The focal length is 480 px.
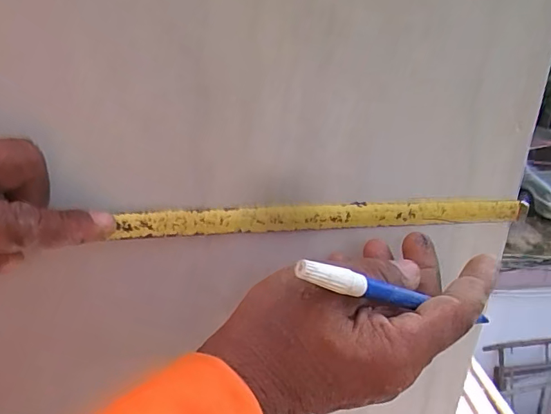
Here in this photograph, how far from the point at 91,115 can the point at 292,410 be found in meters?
0.194

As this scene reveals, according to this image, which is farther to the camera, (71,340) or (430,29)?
(71,340)

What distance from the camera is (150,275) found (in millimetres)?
307

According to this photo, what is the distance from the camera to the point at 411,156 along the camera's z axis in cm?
30.5

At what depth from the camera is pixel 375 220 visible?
306mm

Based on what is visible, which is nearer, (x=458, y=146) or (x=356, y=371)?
(x=356, y=371)

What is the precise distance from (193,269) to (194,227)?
0.120 ft

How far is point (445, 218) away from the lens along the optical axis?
1.023 feet

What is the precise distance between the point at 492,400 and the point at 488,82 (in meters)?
1.918

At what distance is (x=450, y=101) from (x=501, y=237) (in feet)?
0.343

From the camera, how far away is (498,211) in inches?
12.29

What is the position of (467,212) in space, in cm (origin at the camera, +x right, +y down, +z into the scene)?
(12.5, 0.4, 31.3)

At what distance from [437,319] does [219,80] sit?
0.174 meters

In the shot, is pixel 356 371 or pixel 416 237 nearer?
pixel 356 371

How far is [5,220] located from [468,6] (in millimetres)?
267

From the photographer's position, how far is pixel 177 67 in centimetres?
26.9

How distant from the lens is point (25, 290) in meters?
0.304

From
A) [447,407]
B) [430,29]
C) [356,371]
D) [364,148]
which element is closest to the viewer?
[356,371]

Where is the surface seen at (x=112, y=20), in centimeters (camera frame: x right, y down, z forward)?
(-8.8, -10.0, 25.7)

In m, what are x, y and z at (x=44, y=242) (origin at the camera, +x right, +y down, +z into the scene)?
(-0.115, 0.018, 0.239)

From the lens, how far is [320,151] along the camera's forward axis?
0.296 metres

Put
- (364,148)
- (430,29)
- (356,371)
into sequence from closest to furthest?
(356,371) < (430,29) < (364,148)

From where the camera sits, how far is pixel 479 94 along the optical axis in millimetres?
286
